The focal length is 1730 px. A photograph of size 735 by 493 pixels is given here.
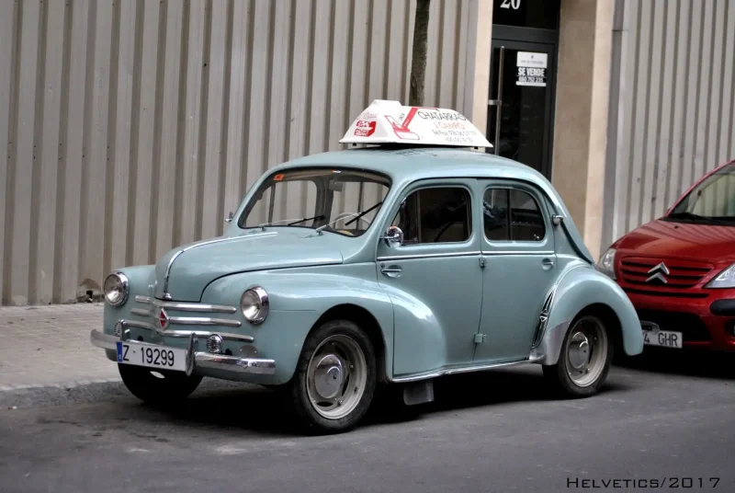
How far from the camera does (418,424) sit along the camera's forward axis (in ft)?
35.3

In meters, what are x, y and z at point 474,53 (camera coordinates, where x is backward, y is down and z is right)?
(-20.88, -2.33, 1.30)

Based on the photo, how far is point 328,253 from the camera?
10434 mm

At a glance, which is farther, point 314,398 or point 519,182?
point 519,182

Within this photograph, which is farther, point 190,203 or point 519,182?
point 190,203

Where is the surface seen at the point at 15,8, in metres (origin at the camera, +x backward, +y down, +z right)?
(-15.94, -2.20, -3.26)

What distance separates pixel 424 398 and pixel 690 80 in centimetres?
1483

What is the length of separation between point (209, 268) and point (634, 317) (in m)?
3.81

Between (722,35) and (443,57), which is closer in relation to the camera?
(443,57)

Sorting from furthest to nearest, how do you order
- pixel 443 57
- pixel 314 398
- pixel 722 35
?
pixel 722 35, pixel 443 57, pixel 314 398

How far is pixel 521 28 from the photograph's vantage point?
22844 mm

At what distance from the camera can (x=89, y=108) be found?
655 inches

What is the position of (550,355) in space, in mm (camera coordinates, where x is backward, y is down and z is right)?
(-11757, 742, 1249)

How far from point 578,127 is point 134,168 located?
26.3 ft

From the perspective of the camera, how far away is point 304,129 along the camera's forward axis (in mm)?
18936

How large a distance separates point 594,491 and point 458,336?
2746 millimetres

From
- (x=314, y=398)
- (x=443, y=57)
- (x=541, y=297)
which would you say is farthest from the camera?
(x=443, y=57)

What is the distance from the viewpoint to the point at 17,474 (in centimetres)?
854

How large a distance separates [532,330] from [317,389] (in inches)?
89.8

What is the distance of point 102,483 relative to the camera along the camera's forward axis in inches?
327

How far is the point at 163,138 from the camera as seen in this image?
17.4 m

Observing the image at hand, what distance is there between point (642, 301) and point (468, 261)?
3.31m

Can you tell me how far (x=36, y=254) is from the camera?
16.3 meters
